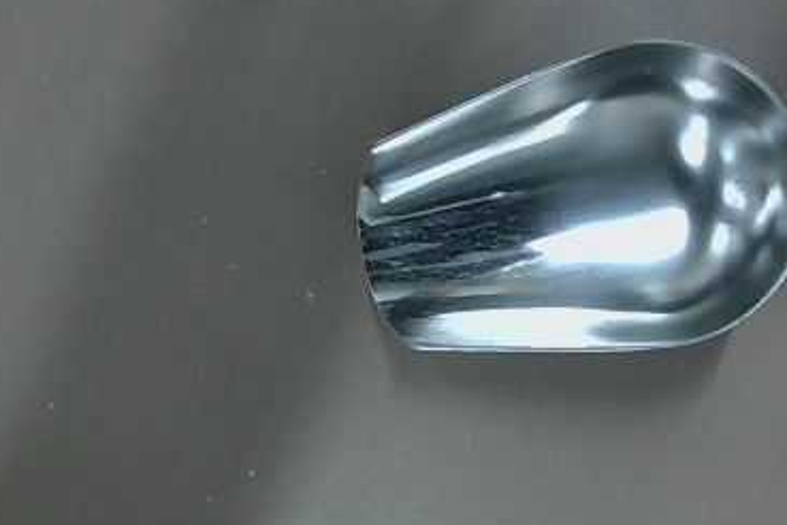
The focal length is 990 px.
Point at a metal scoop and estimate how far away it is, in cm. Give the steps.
Pixel: (583, 203)
Endpoints: (727, 59), (732, 328)
Size in the image = √((732 - 727)² + (328 - 59)²) = 269 px
Actual size ≈ 8.4 cm
Depth = focal length × actual size / size in the image = 990 × 8.4 / 269 = 30.9 cm
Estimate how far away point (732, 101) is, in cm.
30.9
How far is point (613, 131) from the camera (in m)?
0.32
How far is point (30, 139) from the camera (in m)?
0.33
